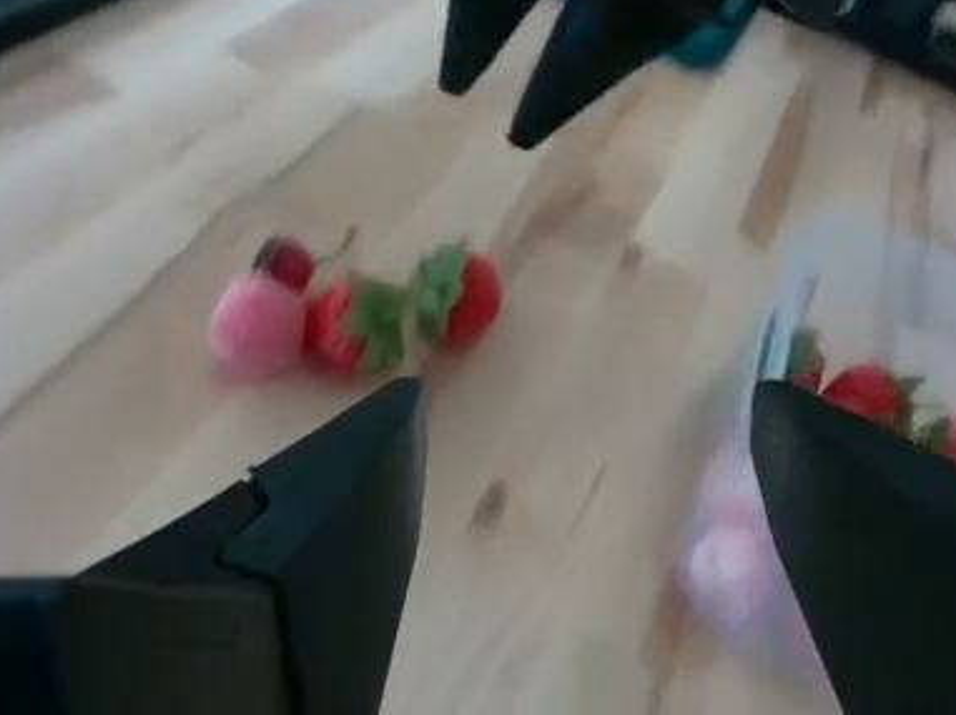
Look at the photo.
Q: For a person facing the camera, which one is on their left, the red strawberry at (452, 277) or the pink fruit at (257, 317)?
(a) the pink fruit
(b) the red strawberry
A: b
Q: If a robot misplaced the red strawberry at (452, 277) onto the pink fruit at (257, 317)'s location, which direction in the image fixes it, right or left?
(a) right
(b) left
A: a
